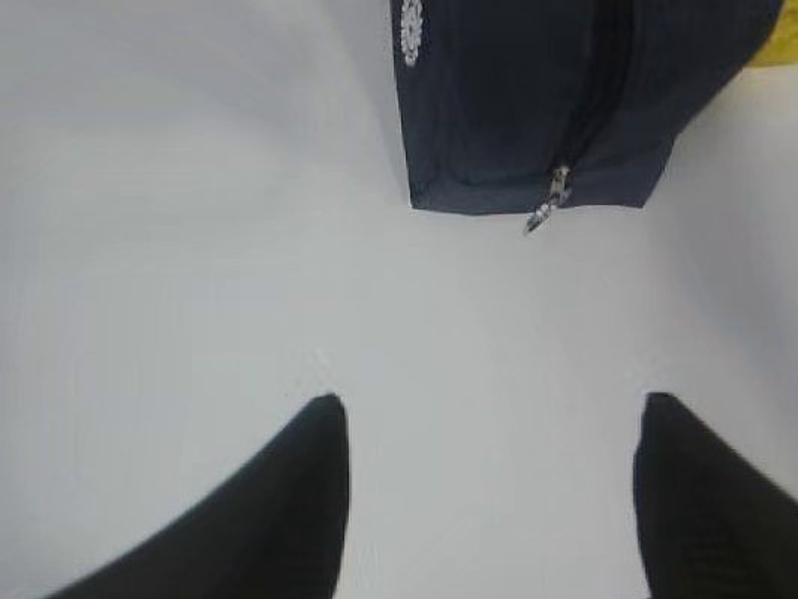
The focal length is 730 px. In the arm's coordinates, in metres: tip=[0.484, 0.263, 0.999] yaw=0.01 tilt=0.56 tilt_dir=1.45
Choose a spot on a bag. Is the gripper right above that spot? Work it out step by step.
Bag: pixel (568, 53)
Spot straight below the gripper: (442, 416)
Error right in the picture ≈ 0.039 m
Error up in the picture ≈ 0.137 m
Picture right, in the arm's axes = (cos(yaw), sin(yaw)) = (cos(0.01), sin(0.01)) = (1.000, 0.010)
Picture up, in the arm's axes = (-sin(yaw), cos(yaw)) = (-0.010, 1.000)
Move = error right × picture right + error up × picture up = 0.039 × (1.000, 0.010) + 0.137 × (-0.010, 1.000) = (0.038, 0.137) m
Target = tip + move = (0.484, 0.263) + (0.038, 0.137) = (0.522, 0.400) m
Distance to move = √(0.038² + 0.137²) = 0.142 m
Lined up (within 0.02 m)? 0.142 ≥ 0.02, so no
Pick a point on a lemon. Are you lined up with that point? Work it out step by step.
Lemon: pixel (794, 24)
Spot straight below the gripper: (442, 416)
Error right in the picture ≈ 0.182 m
Error up in the picture ≈ 0.208 m
Picture right, in the arm's axes = (cos(yaw), sin(yaw)) = (cos(0.01), sin(0.01)) = (1.000, 0.010)
Picture up, in the arm's axes = (-sin(yaw), cos(yaw)) = (-0.010, 1.000)
Move = error right × picture right + error up × picture up = 0.182 × (1.000, 0.010) + 0.208 × (-0.010, 1.000) = (0.180, 0.210) m
Target = tip + move = (0.484, 0.263) + (0.180, 0.210) = (0.664, 0.473) m
Distance to move = √(0.180² + 0.210²) = 0.277 m
Lined up (within 0.02 m)? 0.277 ≥ 0.02, so no
